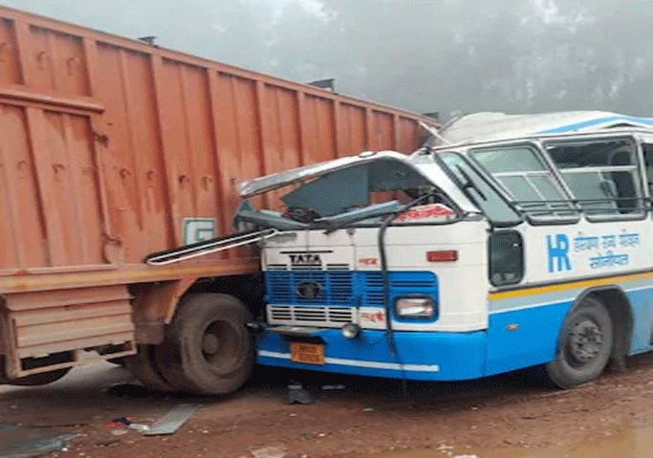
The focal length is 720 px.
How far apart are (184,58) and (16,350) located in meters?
2.69

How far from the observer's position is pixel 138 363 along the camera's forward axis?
19.6ft

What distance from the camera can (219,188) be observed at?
20.5 ft

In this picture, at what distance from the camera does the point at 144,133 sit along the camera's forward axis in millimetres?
5656

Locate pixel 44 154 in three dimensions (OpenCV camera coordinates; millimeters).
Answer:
(-1925, -509, 4906)

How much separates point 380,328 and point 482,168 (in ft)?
4.98

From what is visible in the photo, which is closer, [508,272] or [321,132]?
[508,272]

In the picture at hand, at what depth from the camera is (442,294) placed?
5.09m

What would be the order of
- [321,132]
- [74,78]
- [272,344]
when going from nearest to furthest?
[74,78] < [272,344] < [321,132]

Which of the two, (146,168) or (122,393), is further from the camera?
(122,393)

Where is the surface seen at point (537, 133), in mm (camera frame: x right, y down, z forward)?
(1895, -858, 6449)

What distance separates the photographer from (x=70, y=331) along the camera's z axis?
4.93 m

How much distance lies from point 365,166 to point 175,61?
1785 millimetres

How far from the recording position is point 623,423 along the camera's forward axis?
16.4 feet

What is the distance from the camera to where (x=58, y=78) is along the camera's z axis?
5.04 metres

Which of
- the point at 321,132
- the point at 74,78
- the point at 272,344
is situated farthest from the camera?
the point at 321,132

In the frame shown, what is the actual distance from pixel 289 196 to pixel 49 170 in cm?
217

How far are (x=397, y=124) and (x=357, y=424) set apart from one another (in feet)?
13.7

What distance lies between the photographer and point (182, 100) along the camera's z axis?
235 inches

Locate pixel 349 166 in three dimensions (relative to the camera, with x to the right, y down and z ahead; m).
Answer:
(0.19, -0.52, 5.98)

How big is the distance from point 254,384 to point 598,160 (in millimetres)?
3761

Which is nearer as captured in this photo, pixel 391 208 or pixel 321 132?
pixel 391 208

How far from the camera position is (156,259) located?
556cm
